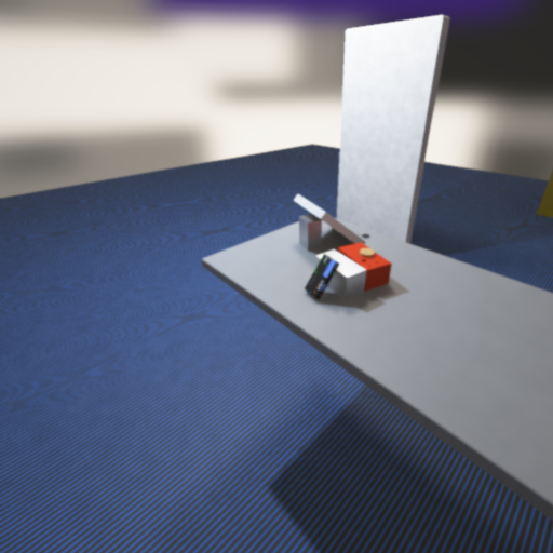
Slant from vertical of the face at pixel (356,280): 1°
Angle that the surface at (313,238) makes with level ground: 90°
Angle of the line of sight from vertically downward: 57°
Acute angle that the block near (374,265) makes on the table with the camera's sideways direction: 68°
